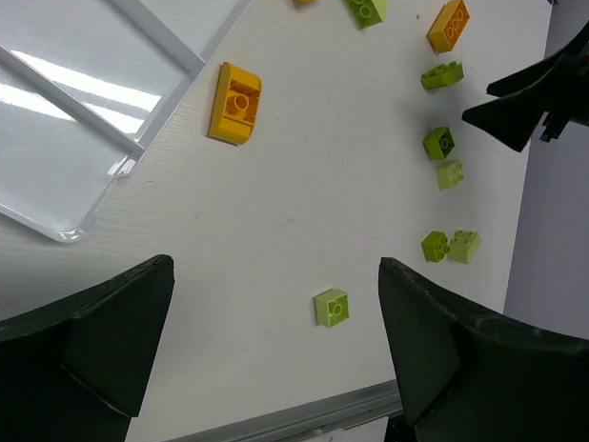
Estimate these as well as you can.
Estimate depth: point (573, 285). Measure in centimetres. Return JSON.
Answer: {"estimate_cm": 69.2}
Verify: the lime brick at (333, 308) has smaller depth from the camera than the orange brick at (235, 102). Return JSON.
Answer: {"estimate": false}
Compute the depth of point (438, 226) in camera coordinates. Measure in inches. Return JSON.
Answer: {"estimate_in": 21.7}
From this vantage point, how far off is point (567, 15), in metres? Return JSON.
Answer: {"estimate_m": 0.740}
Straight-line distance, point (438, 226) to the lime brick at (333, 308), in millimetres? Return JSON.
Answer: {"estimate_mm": 240}
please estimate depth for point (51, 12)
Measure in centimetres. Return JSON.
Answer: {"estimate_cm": 24.0}
